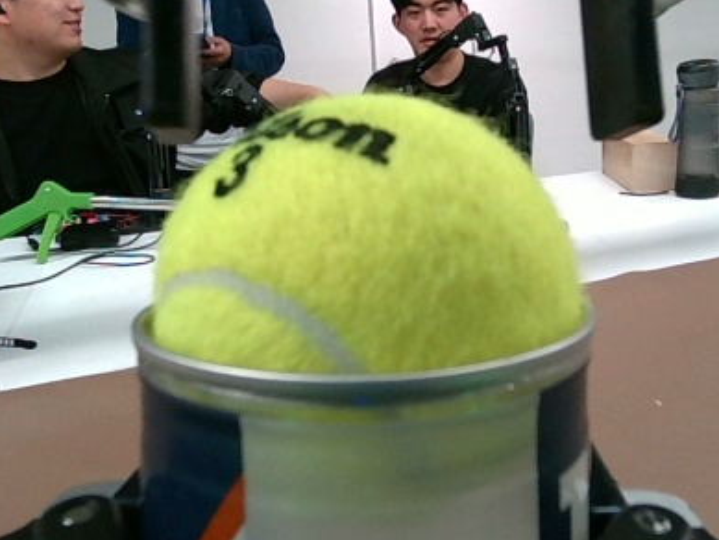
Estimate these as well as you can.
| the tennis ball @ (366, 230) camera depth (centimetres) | 8.8 |
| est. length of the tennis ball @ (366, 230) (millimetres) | 58 |
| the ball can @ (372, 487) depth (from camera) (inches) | 3.3 |
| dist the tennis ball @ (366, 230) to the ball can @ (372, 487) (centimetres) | 3.1 |
